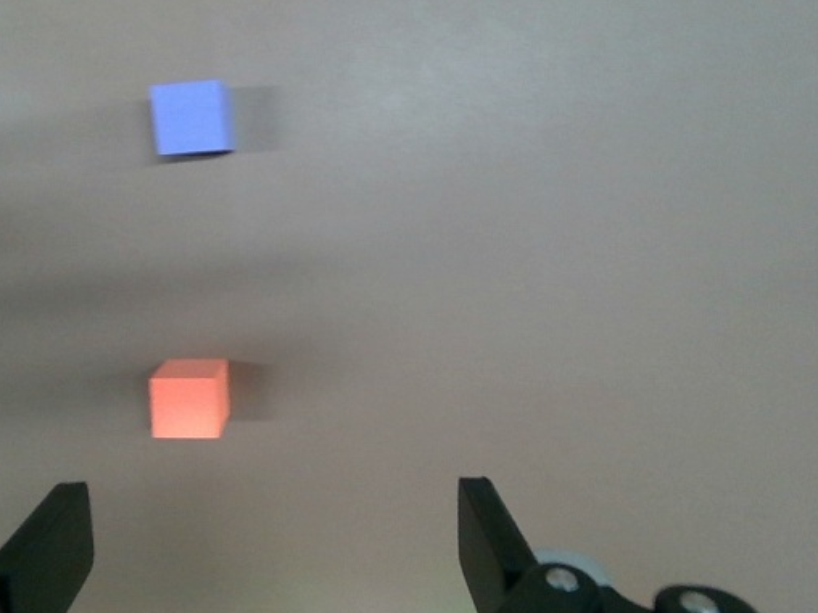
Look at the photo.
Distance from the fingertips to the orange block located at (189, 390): 17.2 inches.
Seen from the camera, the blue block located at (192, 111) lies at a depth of 21.2 inches.
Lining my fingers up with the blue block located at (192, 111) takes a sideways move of 3.6 inches left.
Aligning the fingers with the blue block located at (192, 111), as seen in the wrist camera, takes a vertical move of 5.8 inches up.
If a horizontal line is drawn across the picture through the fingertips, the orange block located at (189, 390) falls above it.
